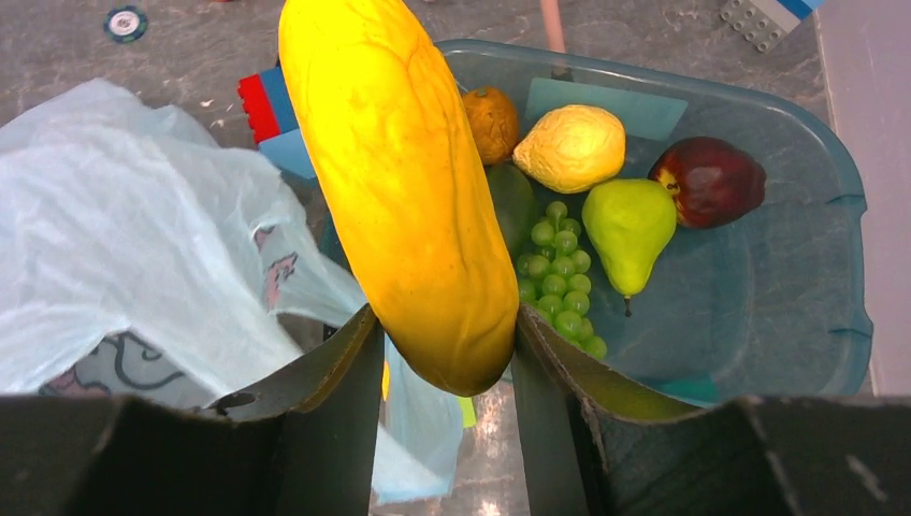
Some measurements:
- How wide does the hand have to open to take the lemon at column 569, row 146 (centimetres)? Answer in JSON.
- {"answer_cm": 7.3}
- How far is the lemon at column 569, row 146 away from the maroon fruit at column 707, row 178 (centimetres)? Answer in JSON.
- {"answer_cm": 10.4}
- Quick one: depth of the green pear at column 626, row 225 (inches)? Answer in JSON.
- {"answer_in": 13.1}
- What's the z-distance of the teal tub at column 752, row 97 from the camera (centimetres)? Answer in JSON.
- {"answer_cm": 34.3}
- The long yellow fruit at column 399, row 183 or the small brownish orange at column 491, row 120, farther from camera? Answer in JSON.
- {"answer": "small brownish orange"}
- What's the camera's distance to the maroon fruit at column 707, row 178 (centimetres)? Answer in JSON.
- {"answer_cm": 34.4}
